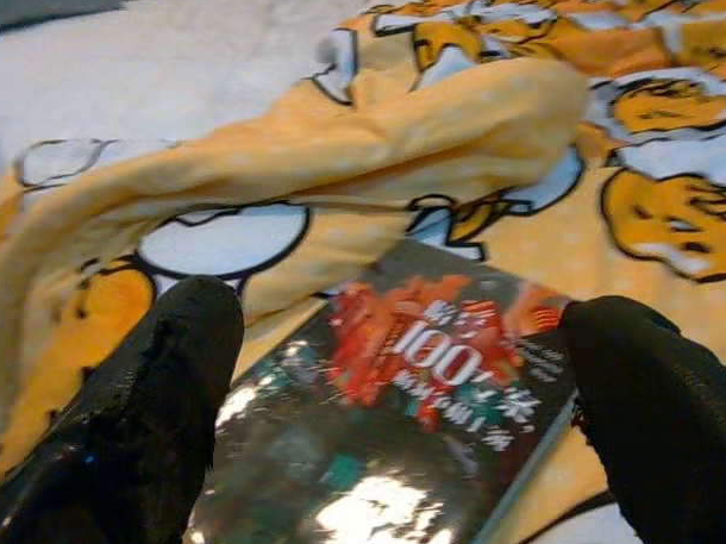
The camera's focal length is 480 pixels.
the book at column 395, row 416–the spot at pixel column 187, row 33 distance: 0.87 m
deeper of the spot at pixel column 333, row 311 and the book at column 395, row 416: the spot at pixel column 333, row 311
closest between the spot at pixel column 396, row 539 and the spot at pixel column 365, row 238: the spot at pixel column 396, row 539
